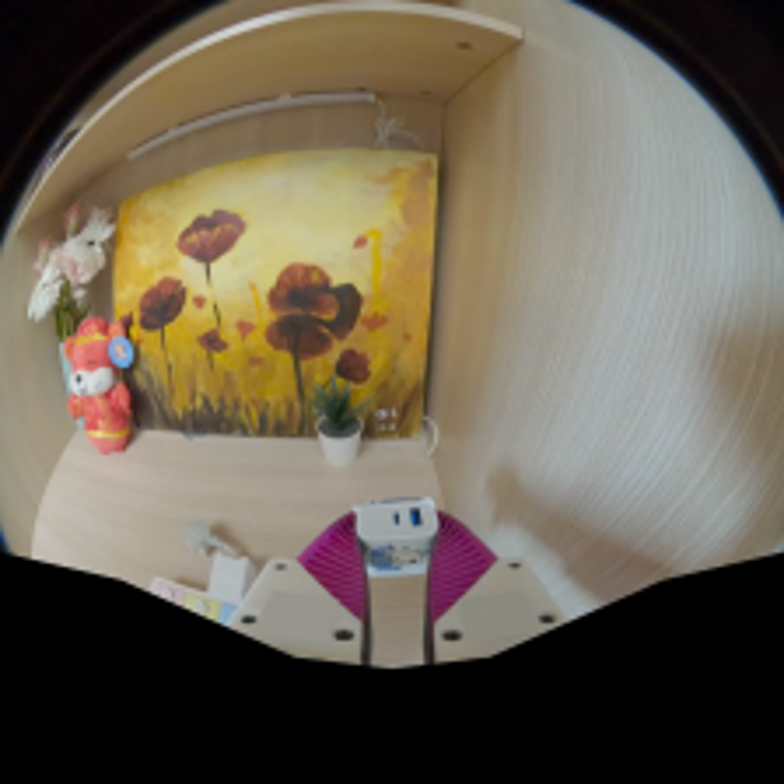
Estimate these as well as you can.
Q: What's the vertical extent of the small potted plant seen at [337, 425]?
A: It's 94 millimeters tall.
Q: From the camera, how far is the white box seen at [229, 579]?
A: It's roughly 216 millimeters from the lens.
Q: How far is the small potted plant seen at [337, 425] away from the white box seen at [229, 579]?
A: Looks like 230 millimeters.
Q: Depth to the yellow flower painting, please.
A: It's 336 millimeters away.
